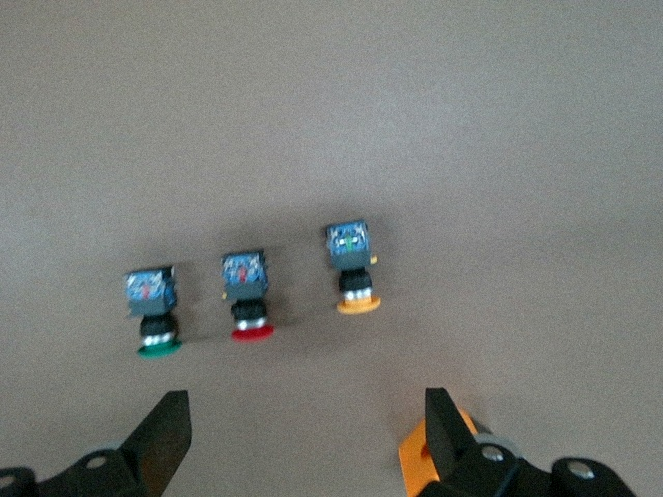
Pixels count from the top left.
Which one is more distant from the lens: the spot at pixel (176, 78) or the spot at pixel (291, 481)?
The spot at pixel (291, 481).
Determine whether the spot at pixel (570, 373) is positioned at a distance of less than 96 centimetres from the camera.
Yes.
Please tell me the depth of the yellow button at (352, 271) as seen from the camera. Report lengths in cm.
35.6 centimetres.
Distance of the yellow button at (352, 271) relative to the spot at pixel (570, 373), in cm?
23.8 centimetres.
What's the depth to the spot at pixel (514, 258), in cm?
36.9 centimetres.
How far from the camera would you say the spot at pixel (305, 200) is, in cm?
36.4 centimetres.
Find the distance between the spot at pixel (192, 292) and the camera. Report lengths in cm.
38.1 centimetres.
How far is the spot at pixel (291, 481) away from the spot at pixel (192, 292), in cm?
22.3 centimetres.
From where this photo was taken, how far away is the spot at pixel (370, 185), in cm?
36.1 centimetres.
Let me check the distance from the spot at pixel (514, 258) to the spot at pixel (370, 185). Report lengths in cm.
14.9 centimetres.
